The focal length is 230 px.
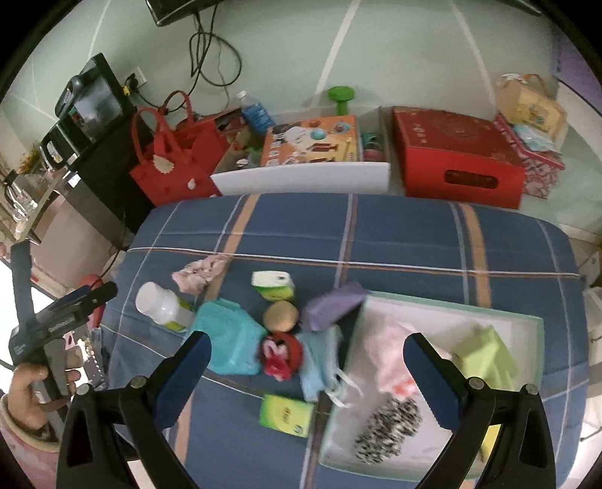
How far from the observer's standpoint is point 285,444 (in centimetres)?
23.8

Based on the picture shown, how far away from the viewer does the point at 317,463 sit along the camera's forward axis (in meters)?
0.216

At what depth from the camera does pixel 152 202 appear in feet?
2.052

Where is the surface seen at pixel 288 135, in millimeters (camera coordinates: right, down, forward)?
(-41, -326, 516)

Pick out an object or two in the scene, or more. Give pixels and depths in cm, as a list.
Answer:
- fuzzy black-and-white speckled cloth [387,425]: 20.3 cm
- shallow pale-green-rimmed tray [451,307]: 25.9 cm

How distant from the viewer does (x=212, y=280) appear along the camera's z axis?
0.383 meters

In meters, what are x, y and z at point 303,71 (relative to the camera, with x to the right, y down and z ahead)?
(-0.005, -0.547, 0.483)

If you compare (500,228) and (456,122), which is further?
(456,122)

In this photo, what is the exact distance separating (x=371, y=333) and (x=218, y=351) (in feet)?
0.562

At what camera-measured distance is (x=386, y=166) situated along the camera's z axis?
1.295ft

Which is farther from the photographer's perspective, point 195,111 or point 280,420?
point 195,111

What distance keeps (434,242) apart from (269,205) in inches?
12.46

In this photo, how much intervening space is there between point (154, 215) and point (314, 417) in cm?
63.3

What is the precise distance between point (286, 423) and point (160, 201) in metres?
0.698

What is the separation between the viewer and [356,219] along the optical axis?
1.274 ft

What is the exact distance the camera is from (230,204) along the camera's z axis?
483 millimetres

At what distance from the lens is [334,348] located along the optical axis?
10.45 inches

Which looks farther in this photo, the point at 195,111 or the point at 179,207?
the point at 195,111
